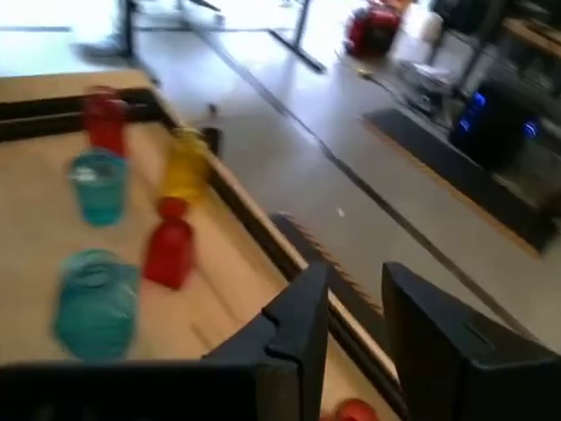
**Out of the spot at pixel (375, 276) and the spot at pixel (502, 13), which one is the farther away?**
the spot at pixel (502, 13)

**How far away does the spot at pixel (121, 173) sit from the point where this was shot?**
approximately 51 cm

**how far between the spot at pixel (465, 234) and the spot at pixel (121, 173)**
approximately 200 cm

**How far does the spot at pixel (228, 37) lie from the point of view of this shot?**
approximately 325 cm

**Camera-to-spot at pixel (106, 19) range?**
approximately 287 cm

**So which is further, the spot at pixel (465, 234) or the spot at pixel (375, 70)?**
the spot at pixel (375, 70)

